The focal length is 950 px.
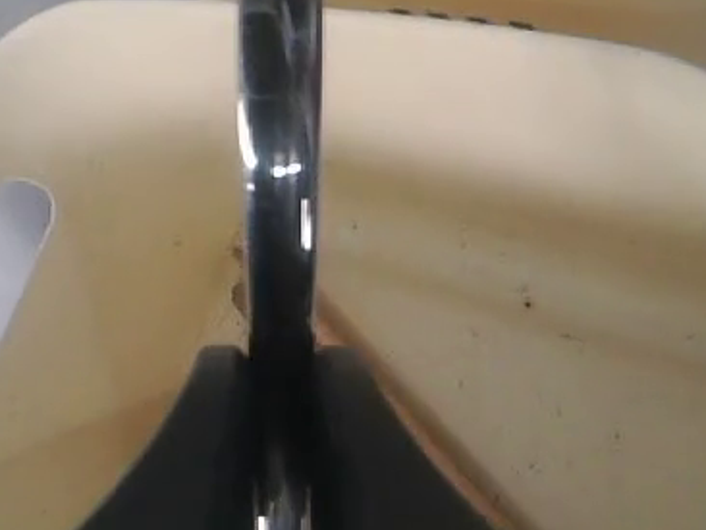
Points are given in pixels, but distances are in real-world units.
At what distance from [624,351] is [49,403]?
0.188m

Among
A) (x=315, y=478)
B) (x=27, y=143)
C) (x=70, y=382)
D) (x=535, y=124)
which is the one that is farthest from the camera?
(x=70, y=382)

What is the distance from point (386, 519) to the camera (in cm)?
8.1

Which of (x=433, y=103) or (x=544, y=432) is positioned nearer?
(x=433, y=103)

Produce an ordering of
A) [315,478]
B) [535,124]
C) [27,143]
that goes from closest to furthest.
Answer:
[315,478] → [535,124] → [27,143]

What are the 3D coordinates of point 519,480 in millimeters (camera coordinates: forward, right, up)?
(299, 49, -64)

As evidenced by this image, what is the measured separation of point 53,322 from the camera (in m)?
0.321

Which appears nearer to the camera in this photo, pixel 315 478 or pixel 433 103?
pixel 315 478

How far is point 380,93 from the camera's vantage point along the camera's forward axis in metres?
0.230

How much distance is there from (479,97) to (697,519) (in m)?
0.138

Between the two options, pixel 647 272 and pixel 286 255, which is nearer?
pixel 286 255

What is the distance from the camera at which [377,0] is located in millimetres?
251

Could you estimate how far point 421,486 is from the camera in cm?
8.6

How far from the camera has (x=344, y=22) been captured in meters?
0.202

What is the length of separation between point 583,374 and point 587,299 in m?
0.023

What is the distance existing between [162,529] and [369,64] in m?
0.154

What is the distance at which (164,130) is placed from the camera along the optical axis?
303 millimetres

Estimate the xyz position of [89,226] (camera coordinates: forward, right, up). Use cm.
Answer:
(31.9, -9.0, 1.3)

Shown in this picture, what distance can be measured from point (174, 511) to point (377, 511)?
0.017 m

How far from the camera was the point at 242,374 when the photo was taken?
0.106 metres

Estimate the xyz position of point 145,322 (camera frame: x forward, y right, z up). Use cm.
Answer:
(35.3, -7.7, -2.2)

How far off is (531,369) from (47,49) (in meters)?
0.177

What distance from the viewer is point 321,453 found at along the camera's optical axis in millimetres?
92
